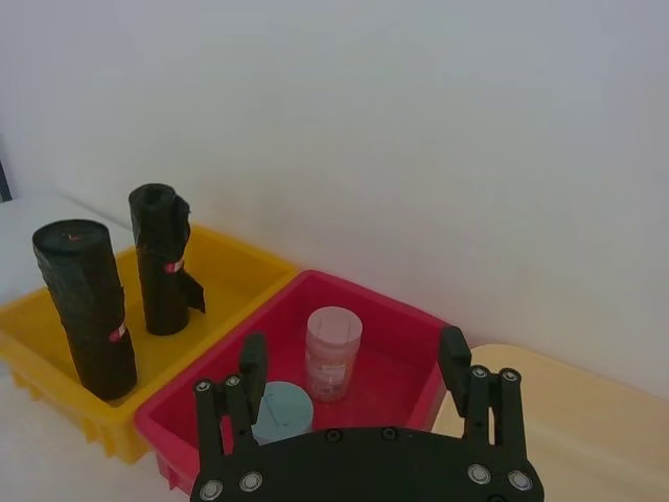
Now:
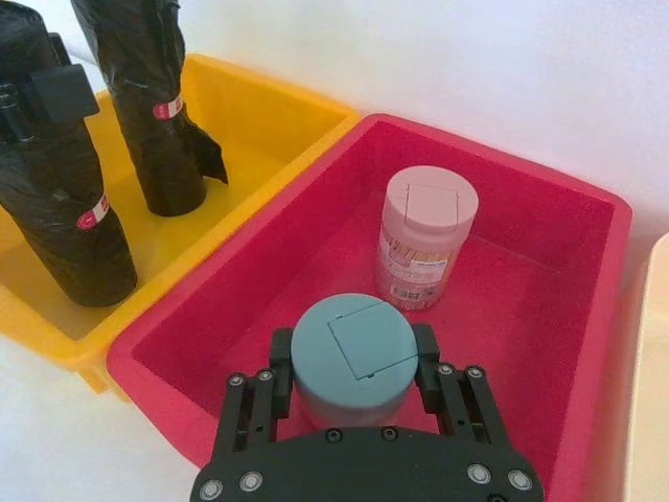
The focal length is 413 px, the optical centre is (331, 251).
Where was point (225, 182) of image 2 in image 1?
[203, 312]
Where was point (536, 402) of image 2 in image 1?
hidden
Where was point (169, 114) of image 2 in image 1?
[174, 269]
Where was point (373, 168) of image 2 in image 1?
[307, 305]
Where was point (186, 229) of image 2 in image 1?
[173, 345]
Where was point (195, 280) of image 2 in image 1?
[188, 374]
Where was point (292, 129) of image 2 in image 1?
[253, 276]
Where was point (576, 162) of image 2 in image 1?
[429, 304]
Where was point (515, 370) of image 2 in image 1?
hidden
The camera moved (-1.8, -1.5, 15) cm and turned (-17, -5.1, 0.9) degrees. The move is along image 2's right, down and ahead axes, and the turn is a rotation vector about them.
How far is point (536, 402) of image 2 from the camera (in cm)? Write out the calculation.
In image 1: hidden, so can't triangulate
Estimated depth ≈ 19.6 cm
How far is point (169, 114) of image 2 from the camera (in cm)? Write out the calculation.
In image 1: (174, 269)
Lens distortion: small
Without the rotation = (174, 269) rotated by (17, 5.1, -0.9) degrees = (210, 148)
Disparity in x = 210 - 169 = 41 px
Pixels from centre = 210 - 331 = -121 px
Depth = (focal length × move right - pixels from centre × move ahead) / disparity = (413 × (-1.8) - (-121) × 15) / 41 = (-743.4 - (-1815)) / 41 = 1071.6 / 41 = 26.1 cm
